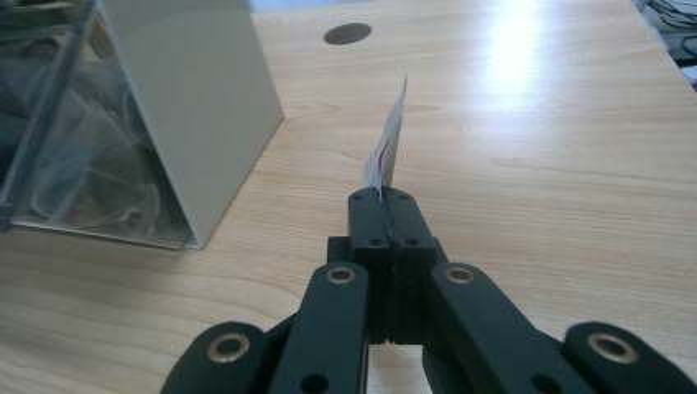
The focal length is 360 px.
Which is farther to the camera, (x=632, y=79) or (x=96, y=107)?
(x=632, y=79)

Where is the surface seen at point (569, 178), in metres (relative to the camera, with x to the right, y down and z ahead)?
(0.118, -0.010, 0.189)

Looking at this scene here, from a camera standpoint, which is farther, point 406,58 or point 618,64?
point 406,58

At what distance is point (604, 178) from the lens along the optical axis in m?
0.186

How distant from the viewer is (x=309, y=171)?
0.227 meters

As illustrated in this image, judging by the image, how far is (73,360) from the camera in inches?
6.55

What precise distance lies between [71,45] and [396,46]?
0.255 m

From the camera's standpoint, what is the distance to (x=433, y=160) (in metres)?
0.215

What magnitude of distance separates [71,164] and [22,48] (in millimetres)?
119

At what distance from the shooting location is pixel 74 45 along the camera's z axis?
5.09 inches

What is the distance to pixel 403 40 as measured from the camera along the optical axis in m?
0.329

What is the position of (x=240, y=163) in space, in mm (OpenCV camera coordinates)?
(-68, -21, 226)

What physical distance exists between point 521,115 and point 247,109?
176 mm

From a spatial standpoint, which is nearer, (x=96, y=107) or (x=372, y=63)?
(x=96, y=107)

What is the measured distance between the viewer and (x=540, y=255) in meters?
0.163

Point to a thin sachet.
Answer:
(387, 151)

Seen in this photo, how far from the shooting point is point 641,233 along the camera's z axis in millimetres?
162

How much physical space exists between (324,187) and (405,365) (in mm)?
109

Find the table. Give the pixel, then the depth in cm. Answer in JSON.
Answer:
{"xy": [535, 164], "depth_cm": 19.9}
